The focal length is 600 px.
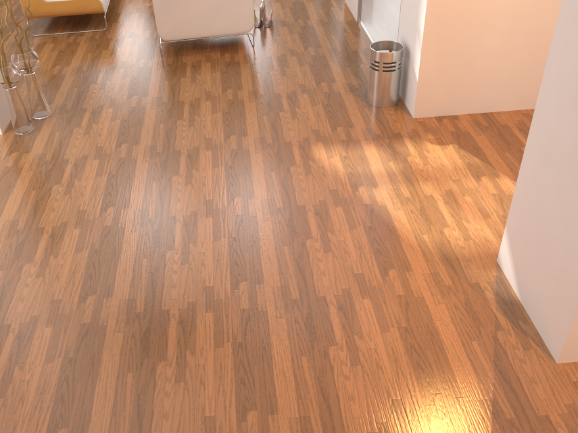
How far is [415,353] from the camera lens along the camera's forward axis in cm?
278

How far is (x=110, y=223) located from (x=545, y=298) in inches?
95.9

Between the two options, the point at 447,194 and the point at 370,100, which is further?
the point at 370,100

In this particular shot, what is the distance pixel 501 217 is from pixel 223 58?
315cm

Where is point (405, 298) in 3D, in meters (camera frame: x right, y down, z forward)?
(0.59, 0.42, 3.07)

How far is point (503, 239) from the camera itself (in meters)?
3.17

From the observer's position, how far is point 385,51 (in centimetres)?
532

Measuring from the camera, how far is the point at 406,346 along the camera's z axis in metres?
2.82

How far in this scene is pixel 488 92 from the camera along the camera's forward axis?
453 centimetres

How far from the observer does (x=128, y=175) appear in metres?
4.05

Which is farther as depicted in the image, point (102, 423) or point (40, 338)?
point (40, 338)

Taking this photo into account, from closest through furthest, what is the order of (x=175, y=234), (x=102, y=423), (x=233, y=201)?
(x=102, y=423) < (x=175, y=234) < (x=233, y=201)

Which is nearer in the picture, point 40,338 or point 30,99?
point 40,338

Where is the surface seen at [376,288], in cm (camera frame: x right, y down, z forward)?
(46, 38, 313)

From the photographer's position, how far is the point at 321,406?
8.41ft

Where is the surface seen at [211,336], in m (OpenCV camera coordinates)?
(-0.37, 0.58, 2.89)

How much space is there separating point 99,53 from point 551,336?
15.9 feet

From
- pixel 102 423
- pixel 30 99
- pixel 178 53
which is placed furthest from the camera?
pixel 178 53

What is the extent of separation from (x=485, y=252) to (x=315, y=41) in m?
3.30

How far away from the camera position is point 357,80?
203 inches

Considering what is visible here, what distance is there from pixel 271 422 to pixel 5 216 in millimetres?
2260

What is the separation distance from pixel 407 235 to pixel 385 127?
4.20ft

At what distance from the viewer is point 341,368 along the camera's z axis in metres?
2.72
